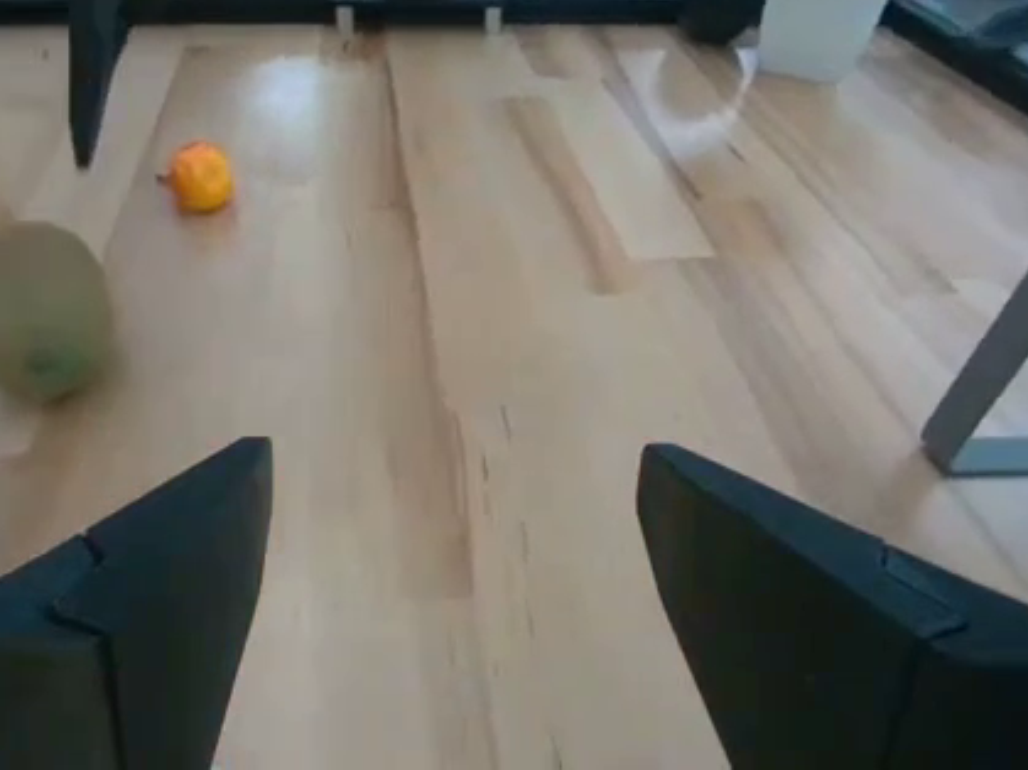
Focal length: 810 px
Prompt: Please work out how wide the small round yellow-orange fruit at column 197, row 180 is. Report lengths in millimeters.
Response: Approximately 29 millimeters

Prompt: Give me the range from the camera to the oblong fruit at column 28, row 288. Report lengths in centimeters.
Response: Approximately 25.5 centimeters

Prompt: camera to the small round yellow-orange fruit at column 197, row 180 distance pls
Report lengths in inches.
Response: Approximately 14.4 inches

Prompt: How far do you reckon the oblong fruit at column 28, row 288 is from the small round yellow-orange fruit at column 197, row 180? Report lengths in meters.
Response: Approximately 0.126 meters

